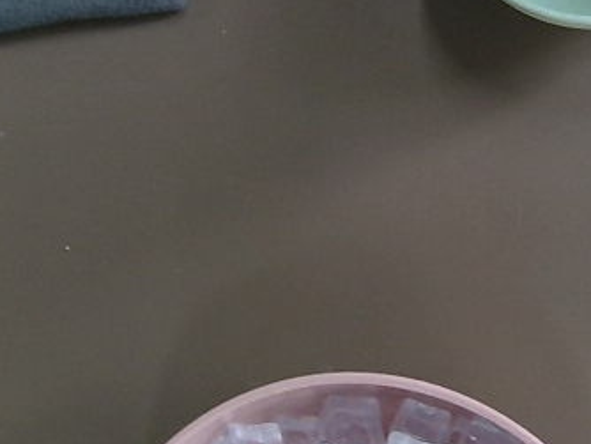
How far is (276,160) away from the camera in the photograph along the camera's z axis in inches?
15.29

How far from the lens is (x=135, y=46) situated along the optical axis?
0.410 metres

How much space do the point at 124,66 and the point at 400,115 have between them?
0.458 feet

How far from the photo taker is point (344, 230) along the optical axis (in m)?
0.378

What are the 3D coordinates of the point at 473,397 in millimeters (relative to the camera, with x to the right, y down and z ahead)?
(79, 78, 359)

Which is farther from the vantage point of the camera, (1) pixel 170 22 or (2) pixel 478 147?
(1) pixel 170 22

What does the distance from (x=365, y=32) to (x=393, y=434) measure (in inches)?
7.24

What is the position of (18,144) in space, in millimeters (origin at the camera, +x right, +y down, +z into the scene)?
(-137, -39, 424)

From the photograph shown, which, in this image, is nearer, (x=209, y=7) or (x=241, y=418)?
(x=241, y=418)

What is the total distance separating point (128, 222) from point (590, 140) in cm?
22.1

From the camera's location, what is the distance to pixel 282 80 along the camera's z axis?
38.9 centimetres

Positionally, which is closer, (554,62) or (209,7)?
(554,62)

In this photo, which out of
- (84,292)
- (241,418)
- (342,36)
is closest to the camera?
(241,418)

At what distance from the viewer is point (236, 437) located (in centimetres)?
30.9

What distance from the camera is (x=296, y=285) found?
1.258 ft

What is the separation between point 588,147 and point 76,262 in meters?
0.249

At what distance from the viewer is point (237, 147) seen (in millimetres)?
394

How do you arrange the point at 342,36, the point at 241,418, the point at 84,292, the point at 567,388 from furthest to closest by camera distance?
the point at 84,292
the point at 342,36
the point at 567,388
the point at 241,418

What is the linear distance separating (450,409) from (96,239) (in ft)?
0.645

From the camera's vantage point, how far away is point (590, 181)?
350 mm

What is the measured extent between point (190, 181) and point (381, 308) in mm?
110

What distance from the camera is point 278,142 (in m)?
0.389

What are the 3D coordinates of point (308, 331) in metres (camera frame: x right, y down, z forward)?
(0.006, 0.051, 0.381)
